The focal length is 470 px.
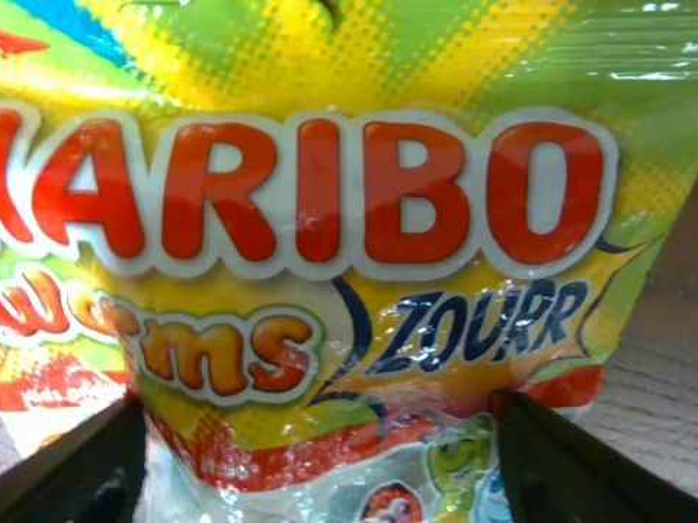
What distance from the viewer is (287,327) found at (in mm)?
72

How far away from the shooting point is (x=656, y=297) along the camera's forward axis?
100 millimetres

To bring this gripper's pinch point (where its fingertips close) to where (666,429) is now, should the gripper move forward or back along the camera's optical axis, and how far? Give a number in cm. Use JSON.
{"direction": "forward", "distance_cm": 1.9}

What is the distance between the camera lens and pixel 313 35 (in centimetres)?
6.6

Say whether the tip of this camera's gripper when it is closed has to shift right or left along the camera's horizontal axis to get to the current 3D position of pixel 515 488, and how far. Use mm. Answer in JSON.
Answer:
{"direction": "right", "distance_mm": 36}

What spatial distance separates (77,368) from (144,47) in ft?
0.184

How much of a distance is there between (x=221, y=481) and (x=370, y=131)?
6.4 cm

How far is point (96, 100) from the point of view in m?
0.065

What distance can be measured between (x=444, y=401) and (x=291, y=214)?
4.2cm

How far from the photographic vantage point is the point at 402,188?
6.8 centimetres

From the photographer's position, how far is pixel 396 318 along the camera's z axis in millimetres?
74

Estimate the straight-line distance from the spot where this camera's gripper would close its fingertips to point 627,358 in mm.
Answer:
69

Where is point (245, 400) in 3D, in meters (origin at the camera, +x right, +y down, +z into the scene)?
(-0.017, 0.023, 0.076)

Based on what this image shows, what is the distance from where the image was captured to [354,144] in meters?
0.067

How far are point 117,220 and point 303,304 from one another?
0.030 metres

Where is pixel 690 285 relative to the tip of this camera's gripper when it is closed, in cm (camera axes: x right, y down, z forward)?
(7.6, -3.0, 0.5)

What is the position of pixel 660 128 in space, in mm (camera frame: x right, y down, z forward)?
(49, -21, 77)

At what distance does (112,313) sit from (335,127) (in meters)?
0.046

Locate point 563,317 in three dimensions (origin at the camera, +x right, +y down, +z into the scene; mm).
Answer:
(36, 10, 83)

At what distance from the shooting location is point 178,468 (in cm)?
8.4

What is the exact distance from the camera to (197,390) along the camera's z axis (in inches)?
2.99
